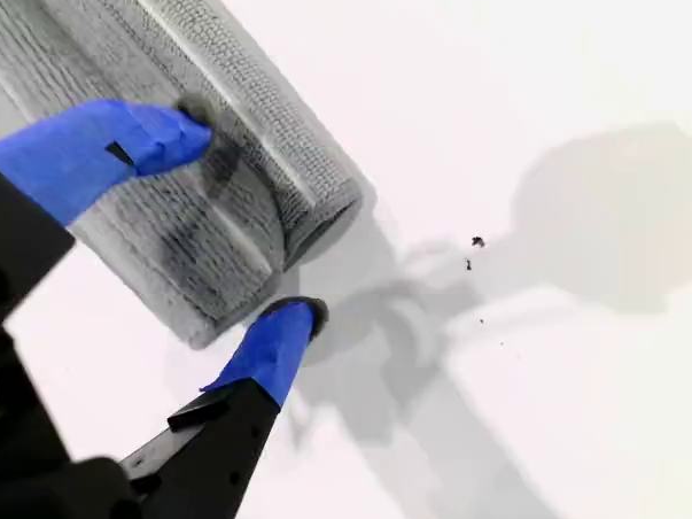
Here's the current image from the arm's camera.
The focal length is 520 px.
the spot at (196, 87) distance from viewpoint	14.4 cm.
closest to lens, the spot at (601, 37) or the spot at (285, 9)	The spot at (601, 37).
line length the spot at (224, 142) to the spot at (168, 92)	2.1 cm.
the spot at (326, 33) camera range	15.4 cm.
